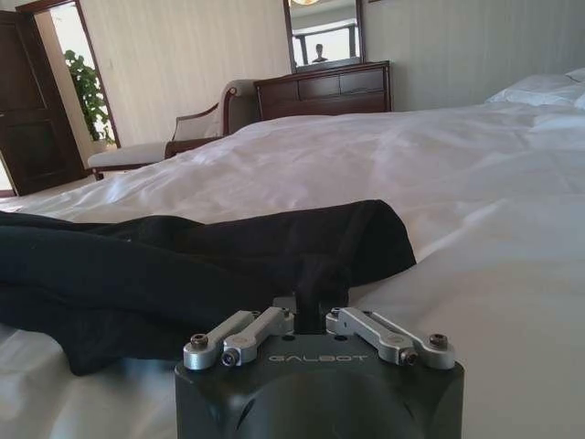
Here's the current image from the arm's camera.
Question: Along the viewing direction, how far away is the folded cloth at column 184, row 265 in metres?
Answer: Roughly 0.24 m.

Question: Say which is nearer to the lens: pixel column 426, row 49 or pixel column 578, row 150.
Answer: Pixel column 578, row 150.

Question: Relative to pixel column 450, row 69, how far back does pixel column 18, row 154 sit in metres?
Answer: Roughly 1.11 m.

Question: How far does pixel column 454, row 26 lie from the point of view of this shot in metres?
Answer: Roughly 2.96 m.

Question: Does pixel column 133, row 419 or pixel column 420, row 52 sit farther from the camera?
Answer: Pixel column 420, row 52.

